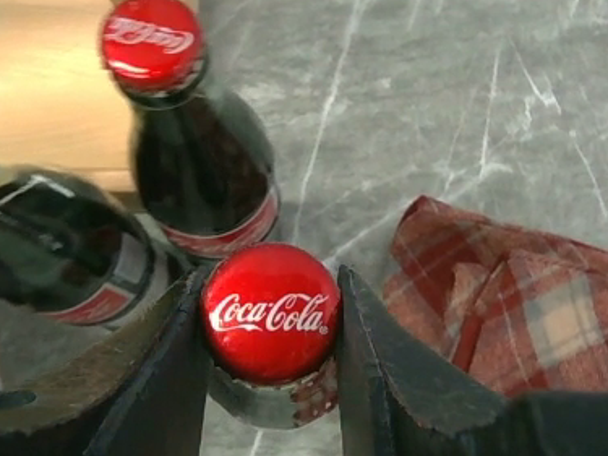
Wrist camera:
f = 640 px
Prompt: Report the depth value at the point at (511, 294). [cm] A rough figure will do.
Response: 39

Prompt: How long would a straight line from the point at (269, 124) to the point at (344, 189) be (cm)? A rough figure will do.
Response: 7

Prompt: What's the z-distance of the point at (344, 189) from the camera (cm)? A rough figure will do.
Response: 45

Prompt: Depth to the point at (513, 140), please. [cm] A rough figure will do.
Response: 46

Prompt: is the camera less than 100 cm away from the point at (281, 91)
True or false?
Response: true

